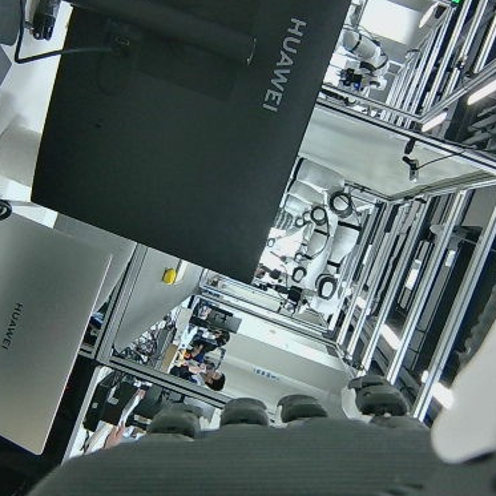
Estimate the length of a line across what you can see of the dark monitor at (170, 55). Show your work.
True size ≈ 31.3 cm
Endpoints: (70, 20), (311, 106)
Apparent size = √((311 − 70)² + (106 − 20)²) = 256 px
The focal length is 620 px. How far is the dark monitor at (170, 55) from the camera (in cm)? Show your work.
Depth = focal length × true size / apparent size = 620 × 31.3 / 256 = 75.8 cm
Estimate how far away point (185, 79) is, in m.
0.733
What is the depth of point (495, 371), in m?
0.079
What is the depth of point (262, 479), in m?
0.091
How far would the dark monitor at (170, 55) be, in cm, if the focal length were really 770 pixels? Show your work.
Depth = focal length × true size / apparent size = 770 × 31.3 / 256 = 94.1 cm
